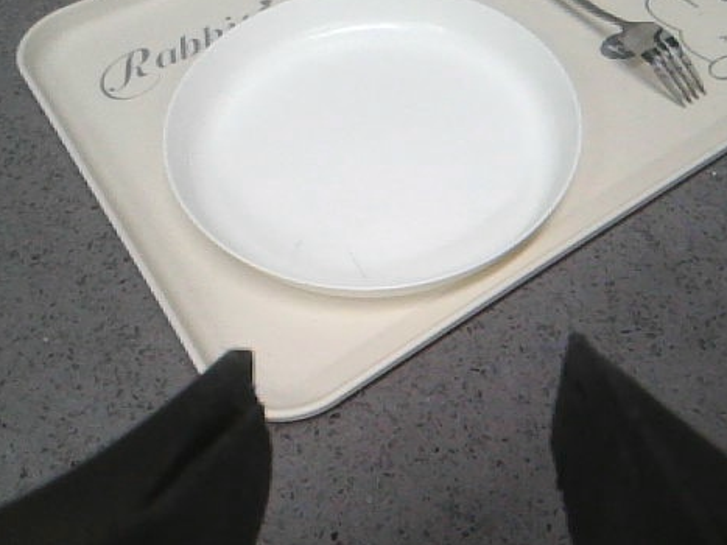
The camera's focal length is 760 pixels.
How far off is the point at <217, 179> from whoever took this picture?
34 centimeters.
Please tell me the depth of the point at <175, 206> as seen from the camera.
34 centimeters.
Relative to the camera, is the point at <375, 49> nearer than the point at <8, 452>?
No.
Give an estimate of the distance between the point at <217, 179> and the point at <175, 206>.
2 centimeters.
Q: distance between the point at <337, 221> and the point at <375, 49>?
11 centimeters.
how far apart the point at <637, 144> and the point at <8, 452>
28 centimeters.
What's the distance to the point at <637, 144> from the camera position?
34 centimeters.
